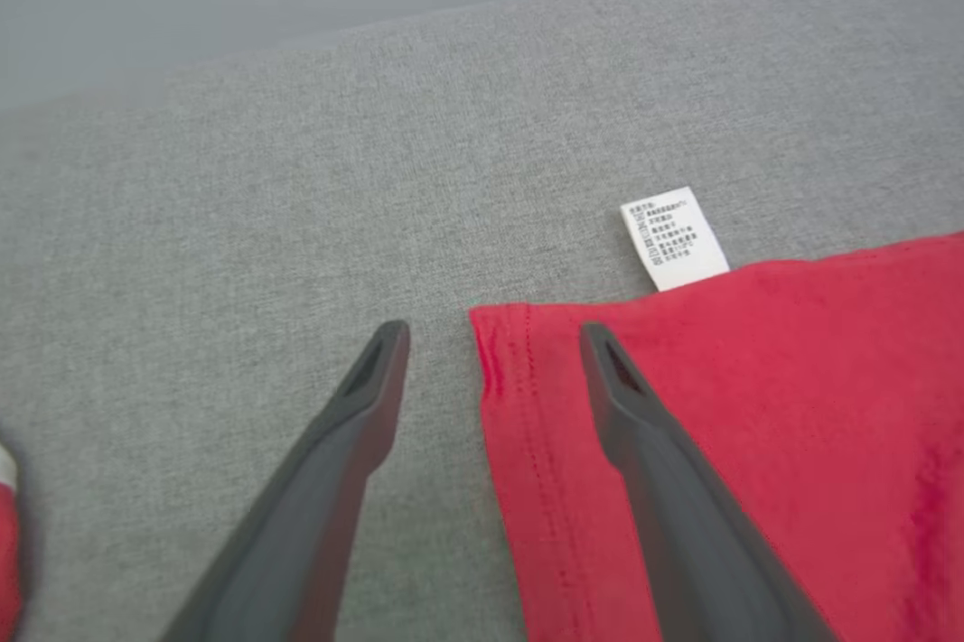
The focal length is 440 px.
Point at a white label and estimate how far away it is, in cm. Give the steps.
Position in the image: (676, 238)
Opposite edges: (655, 195), (692, 281)
Apparent size = √((692 − 655)² + (281 − 195)²) = 94 px
Actual size ≈ 3.2 cm
Distance = focal length × actual size ÷ apparent size = 440 × 3.2 ÷ 94 = 15.0 cm
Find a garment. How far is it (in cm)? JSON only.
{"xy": [835, 426], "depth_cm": 13.0}
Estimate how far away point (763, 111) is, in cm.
16.7
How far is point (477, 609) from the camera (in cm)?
11.6
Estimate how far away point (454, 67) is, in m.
0.184
